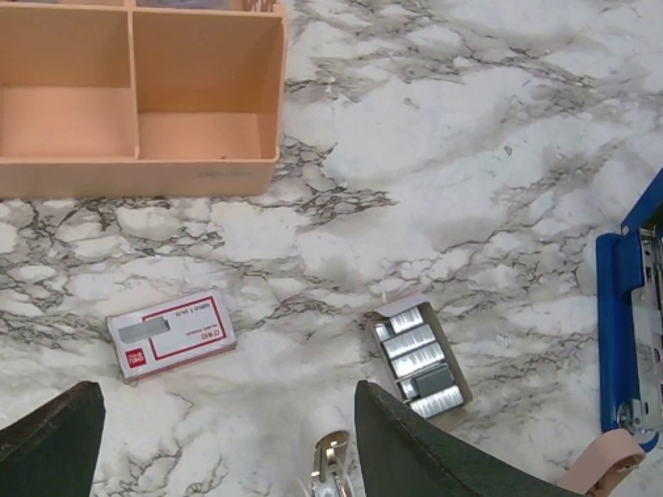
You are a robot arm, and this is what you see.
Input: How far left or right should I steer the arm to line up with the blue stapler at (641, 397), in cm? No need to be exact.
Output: right 25
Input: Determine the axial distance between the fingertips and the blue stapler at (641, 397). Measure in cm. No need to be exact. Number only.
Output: 11
